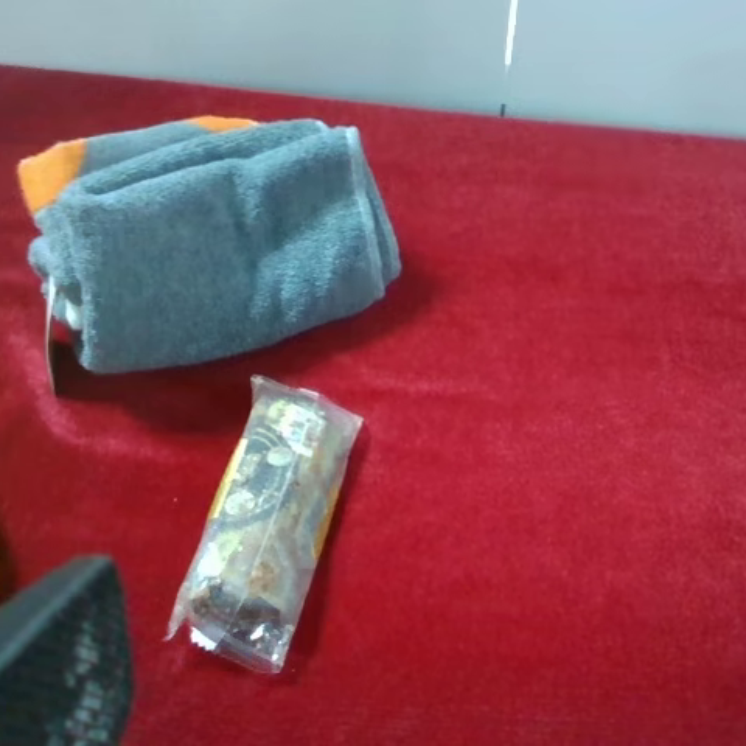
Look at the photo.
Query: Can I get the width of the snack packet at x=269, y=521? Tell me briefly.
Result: It's about 51 mm across.
